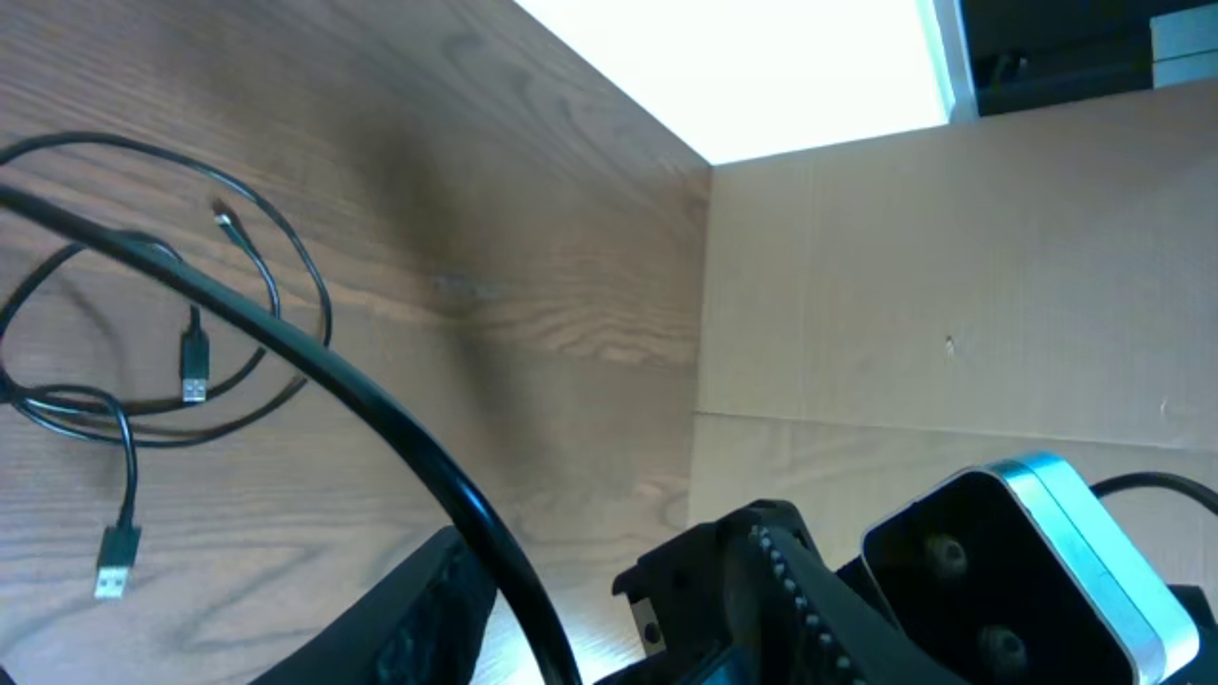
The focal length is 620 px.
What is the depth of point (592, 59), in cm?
74.3
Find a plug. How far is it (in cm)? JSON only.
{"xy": [120, 539], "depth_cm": 36.4}
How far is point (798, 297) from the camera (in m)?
0.921
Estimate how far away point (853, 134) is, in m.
0.886
